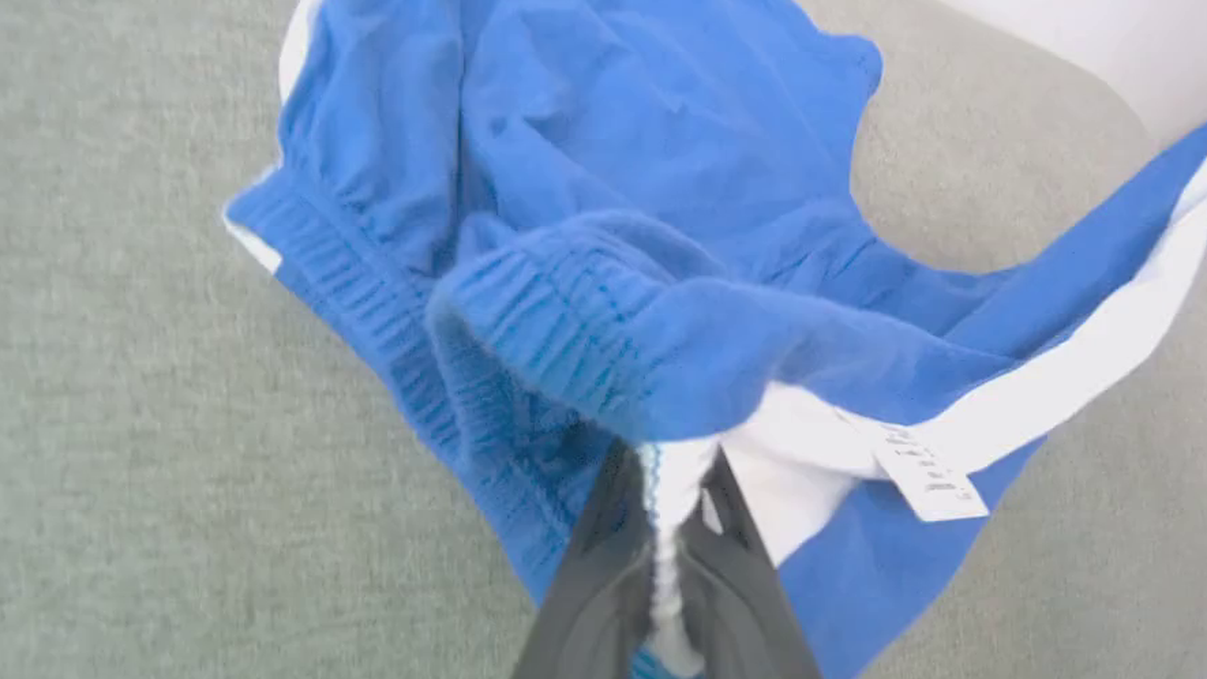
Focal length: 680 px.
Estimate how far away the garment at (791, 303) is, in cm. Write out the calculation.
Real span ~ 20.8 cm
Edges: (279, 136), (1088, 400)
Apparent span = sqrt((1088 - 279)**2 + (400 - 136)**2) = 851 px
Depth = focal length * real span / apparent span = 680 * 20.8 / 851 = 16.6 cm
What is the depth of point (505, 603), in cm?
17.9
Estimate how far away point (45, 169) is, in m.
0.157
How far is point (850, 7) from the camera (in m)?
0.393
